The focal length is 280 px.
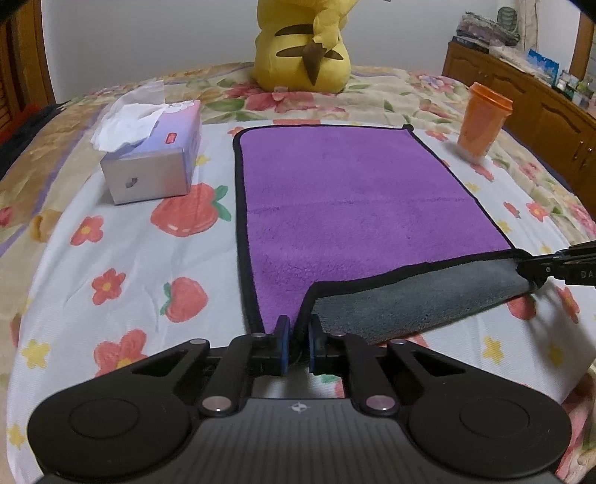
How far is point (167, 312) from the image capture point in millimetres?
175

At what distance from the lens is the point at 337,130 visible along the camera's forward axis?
0.378 metres

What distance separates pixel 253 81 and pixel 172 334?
655 mm

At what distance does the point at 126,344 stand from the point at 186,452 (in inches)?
5.88

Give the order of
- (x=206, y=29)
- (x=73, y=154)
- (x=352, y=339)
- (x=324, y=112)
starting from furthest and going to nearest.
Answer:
1. (x=206, y=29)
2. (x=324, y=112)
3. (x=73, y=154)
4. (x=352, y=339)

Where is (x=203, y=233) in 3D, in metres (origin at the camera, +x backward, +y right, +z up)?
(-0.226, -0.083, 0.021)

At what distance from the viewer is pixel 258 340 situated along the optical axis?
10.0 centimetres

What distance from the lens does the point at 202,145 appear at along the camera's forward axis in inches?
12.98

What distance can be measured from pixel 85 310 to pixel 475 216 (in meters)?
0.398

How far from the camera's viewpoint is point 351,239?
23.3 centimetres

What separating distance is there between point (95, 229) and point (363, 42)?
1729mm

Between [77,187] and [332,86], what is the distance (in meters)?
0.543

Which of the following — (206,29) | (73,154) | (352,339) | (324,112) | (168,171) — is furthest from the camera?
(206,29)

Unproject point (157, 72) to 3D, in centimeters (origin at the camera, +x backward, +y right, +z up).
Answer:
(-112.4, -78.8, 101.9)

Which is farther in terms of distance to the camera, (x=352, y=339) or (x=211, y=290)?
(x=211, y=290)

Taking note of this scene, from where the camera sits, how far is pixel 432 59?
1360 millimetres

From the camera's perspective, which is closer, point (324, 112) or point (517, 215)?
point (517, 215)

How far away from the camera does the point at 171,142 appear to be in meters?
0.224

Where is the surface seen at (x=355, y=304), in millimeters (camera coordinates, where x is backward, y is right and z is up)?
(-170, 34, -29)

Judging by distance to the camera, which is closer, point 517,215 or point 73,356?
point 73,356

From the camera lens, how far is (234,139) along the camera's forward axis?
1.104ft

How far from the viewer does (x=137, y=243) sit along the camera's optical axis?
0.212 metres

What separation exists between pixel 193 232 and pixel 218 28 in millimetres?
1468
